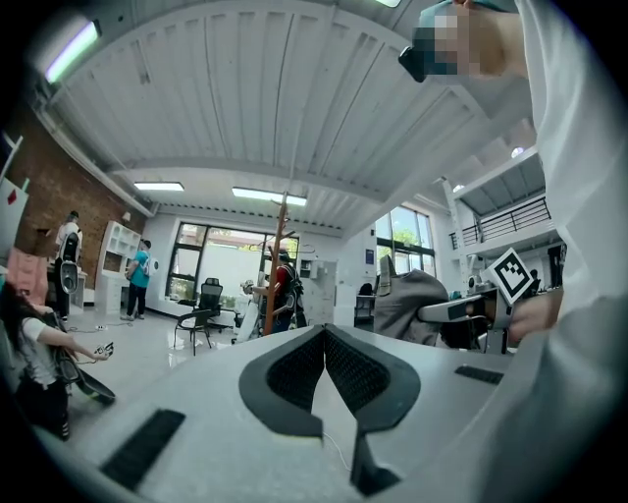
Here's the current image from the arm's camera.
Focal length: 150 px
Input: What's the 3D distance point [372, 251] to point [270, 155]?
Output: ~3.77 m
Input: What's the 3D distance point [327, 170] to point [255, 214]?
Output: ~2.42 m
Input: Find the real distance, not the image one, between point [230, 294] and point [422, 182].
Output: ~4.71 m
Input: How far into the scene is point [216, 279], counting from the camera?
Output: ~3.09 m
